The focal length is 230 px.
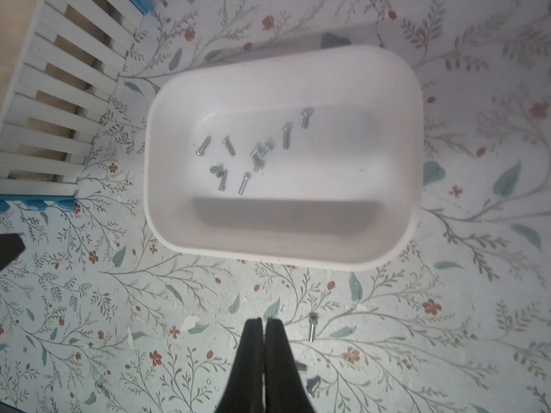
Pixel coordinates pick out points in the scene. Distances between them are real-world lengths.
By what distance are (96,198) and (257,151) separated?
0.26m

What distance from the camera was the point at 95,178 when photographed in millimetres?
336

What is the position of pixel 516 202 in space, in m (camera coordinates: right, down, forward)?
(0.210, -0.004, 0.213)

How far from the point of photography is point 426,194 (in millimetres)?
230

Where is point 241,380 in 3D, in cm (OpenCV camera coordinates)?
(-1.0, 4.4, 6.4)

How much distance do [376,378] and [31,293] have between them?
20.62 inches

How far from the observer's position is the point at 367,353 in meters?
0.24

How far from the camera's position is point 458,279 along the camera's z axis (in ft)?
0.73

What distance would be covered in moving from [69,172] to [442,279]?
488 mm

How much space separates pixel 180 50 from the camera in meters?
0.30

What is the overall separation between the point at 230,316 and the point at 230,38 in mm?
319

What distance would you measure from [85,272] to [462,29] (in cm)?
53.8

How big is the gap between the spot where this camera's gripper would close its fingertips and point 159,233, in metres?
0.17

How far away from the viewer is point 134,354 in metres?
0.31

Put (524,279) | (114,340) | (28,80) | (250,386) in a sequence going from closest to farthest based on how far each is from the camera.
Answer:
(250,386), (524,279), (28,80), (114,340)

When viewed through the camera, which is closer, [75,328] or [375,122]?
[375,122]

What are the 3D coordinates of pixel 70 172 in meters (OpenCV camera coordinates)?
(-0.307, -0.048, 0.328)

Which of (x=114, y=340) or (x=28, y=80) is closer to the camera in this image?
(x=28, y=80)

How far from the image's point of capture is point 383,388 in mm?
239

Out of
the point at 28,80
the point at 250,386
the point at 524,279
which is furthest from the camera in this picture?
the point at 28,80

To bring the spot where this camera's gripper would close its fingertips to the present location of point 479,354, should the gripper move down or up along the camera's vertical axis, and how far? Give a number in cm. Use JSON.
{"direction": "down", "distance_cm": 7.5}

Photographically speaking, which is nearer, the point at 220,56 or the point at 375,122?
the point at 375,122

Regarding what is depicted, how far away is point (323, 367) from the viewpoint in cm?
25.3

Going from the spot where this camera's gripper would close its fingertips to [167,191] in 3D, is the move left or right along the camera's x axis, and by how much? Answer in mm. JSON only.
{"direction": "left", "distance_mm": 119}

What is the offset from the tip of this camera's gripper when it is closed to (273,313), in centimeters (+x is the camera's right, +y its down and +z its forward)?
(0.2, 6.4, 17.1)

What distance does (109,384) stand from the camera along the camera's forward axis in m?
0.32

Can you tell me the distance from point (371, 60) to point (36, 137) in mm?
389
